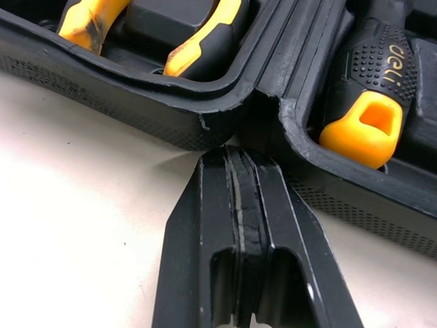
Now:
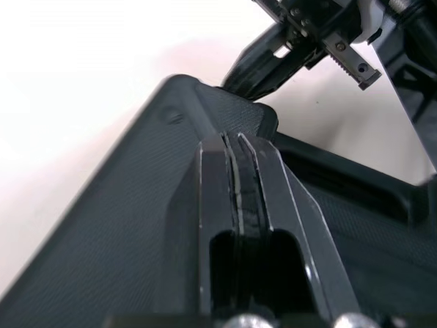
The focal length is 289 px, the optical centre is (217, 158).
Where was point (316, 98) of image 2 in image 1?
out of view
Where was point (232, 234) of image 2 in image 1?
on the gripper
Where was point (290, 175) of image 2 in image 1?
on the gripper
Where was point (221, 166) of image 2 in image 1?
on the gripper
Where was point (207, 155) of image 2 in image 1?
on the gripper
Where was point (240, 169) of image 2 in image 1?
on the gripper
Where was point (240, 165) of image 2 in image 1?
on the gripper
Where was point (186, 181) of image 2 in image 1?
on the gripper
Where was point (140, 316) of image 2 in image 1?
on the gripper
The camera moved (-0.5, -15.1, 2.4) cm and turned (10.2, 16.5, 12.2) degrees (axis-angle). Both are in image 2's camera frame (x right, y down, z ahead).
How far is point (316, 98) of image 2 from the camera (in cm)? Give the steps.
Match in image 1: out of view, so can't triangulate
Depth by eye ≈ 30.9 cm
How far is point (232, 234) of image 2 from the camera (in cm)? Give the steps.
Match in image 1: it moves with the camera, so can't triangulate
Depth by eye ≈ 5.6 cm
